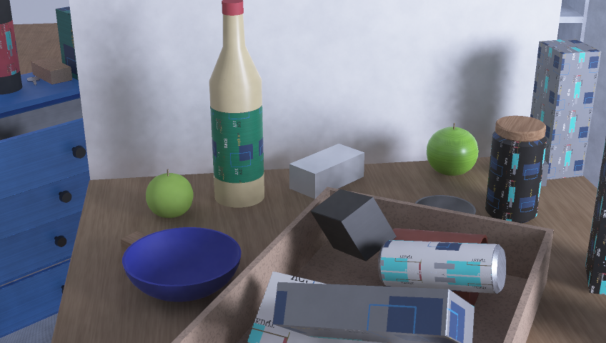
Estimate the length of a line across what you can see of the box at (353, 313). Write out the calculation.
Physical size ≈ 18.8 cm
Edge pixels: (274, 310), (473, 318)
Size in pixels = √((473 - 274)² + (318 - 310)²) = 199 px
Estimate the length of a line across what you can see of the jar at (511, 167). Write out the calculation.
Physical size ≈ 7.1 cm
Edge pixels: (490, 165), (541, 172)
Size in pixels = √((541 - 490)² + (172 - 165)²) = 51 px
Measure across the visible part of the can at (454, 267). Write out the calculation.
Physical size ≈ 13.9 cm
Edge pixels: (378, 264), (505, 269)
Size in pixels = √((505 - 378)² + (269 - 264)²) = 127 px
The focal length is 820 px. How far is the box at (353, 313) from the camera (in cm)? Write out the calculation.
Distance = focal length · physical size / size in pixels = 820 · 18.8 / 199 = 77.5 cm
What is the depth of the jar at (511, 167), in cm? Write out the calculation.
Distance = focal length · physical size / size in pixels = 820 · 7.1 / 51 = 114.2 cm
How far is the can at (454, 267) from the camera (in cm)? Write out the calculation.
Distance = focal length · physical size / size in pixels = 820 · 13.9 / 127 = 89.7 cm
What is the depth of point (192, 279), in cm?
103.4
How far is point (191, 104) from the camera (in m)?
1.38
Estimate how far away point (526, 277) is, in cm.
103.6
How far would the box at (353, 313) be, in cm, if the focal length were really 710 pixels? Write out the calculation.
Distance = focal length · physical size / size in pixels = 710 · 18.8 / 199 = 67.1 cm
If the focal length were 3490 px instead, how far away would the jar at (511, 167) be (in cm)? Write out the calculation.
Distance = focal length · physical size / size in pixels = 3490 · 7.1 / 51 = 485.9 cm
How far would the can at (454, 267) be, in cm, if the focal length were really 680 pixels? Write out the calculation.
Distance = focal length · physical size / size in pixels = 680 · 13.9 / 127 = 74.4 cm
